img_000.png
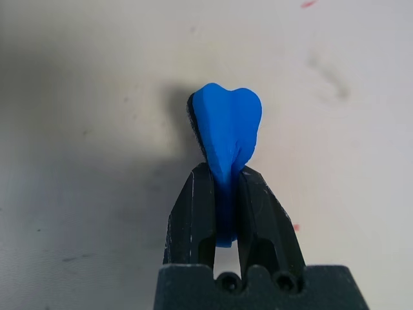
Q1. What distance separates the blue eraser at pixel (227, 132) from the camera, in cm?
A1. roughly 10.8 cm

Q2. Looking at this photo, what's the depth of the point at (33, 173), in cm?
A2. roughly 10.8 cm

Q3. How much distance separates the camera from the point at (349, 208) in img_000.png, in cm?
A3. roughly 12.5 cm

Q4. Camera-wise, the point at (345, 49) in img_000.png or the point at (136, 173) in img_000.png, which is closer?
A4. the point at (136, 173) in img_000.png

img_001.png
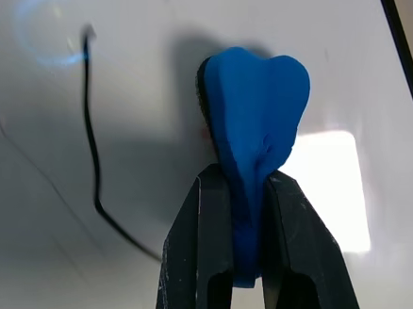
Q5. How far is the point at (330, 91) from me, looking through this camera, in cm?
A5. roughly 14.1 cm

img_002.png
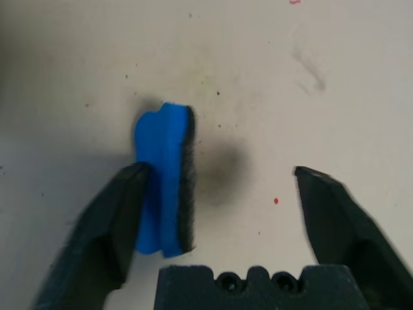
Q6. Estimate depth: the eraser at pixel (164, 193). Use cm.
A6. roughly 10.2 cm

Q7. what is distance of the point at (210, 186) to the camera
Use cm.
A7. roughly 12.9 cm

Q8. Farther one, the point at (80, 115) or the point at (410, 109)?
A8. the point at (410, 109)

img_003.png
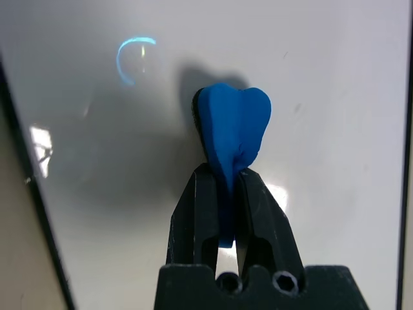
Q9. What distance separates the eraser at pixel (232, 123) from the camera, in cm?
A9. roughly 11.2 cm

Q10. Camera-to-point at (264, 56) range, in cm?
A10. roughly 12.8 cm

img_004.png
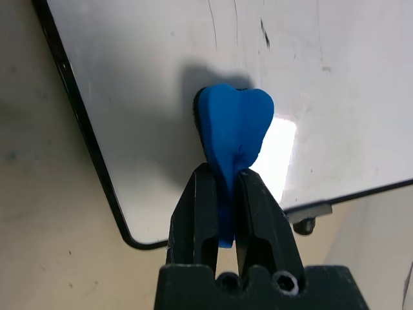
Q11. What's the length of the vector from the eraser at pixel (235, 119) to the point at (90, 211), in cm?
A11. roughly 8.0 cm

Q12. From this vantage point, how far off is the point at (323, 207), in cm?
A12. roughly 16.6 cm

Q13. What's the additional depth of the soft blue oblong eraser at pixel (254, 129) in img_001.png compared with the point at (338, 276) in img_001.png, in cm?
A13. roughly 3.3 cm

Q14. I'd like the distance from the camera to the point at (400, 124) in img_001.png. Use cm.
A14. roughly 15.2 cm

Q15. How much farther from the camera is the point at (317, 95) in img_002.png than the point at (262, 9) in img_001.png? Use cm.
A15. 2.4 cm

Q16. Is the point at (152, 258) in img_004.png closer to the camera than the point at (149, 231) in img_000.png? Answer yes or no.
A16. no

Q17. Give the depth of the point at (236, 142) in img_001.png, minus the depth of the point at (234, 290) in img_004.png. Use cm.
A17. 4.4 cm

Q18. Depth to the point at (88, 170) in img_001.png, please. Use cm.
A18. roughly 12.9 cm

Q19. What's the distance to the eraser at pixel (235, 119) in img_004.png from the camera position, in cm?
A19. roughly 11.2 cm

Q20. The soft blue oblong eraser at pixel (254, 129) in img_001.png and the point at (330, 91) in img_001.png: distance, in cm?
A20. roughly 4.8 cm

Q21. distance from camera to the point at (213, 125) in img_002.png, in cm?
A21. roughly 13.4 cm

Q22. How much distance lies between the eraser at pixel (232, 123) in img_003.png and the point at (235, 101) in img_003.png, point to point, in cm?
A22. roughly 1.0 cm

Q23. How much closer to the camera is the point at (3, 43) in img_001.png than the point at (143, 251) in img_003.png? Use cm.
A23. 2.0 cm

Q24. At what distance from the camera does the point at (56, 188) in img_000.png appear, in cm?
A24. roughly 10.8 cm

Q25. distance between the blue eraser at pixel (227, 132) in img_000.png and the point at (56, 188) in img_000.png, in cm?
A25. roughly 7.7 cm

